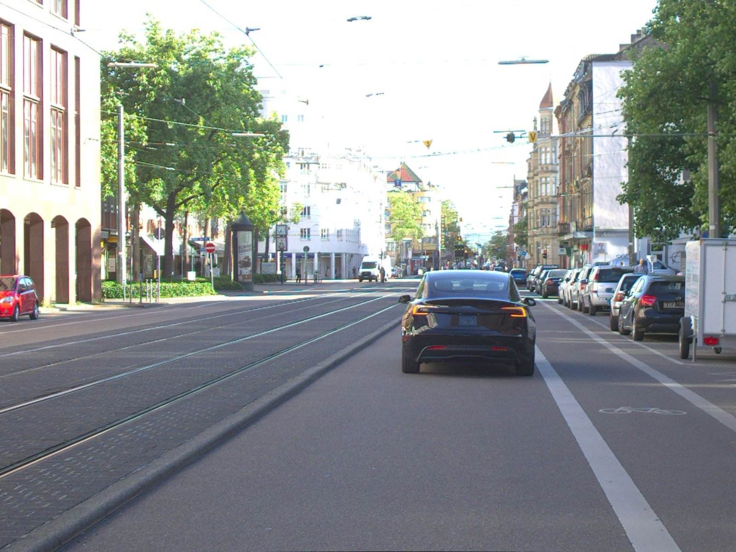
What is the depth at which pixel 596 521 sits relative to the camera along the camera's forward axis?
31.7 ft

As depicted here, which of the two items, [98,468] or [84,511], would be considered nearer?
[84,511]

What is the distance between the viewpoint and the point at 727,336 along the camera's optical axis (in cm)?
2604

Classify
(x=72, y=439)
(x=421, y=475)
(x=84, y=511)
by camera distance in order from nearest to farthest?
(x=84, y=511), (x=421, y=475), (x=72, y=439)

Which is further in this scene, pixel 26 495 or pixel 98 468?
pixel 98 468

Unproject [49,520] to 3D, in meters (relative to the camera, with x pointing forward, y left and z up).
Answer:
(9.09, 1.83, -1.39)

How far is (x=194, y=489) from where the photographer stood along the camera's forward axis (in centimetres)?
1079

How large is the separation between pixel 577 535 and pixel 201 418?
656 cm

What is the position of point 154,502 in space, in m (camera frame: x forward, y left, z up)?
(10.08, 1.36, -1.44)

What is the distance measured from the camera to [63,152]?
6199cm

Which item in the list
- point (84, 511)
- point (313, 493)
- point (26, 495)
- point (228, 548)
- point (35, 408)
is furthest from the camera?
point (35, 408)

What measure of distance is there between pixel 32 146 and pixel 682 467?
48.2 metres

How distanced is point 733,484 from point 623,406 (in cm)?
643

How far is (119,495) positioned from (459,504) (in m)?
2.18

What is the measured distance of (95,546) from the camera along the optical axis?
8510mm

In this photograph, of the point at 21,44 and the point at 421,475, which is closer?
the point at 421,475

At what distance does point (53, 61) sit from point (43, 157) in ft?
12.8

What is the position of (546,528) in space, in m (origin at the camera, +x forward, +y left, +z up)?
(9.43, -1.07, -1.50)

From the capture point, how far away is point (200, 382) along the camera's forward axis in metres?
20.5

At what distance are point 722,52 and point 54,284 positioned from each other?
27.7m

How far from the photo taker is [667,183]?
6523 cm

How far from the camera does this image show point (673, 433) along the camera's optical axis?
49.1 ft

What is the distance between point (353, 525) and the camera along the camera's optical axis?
9.46 metres
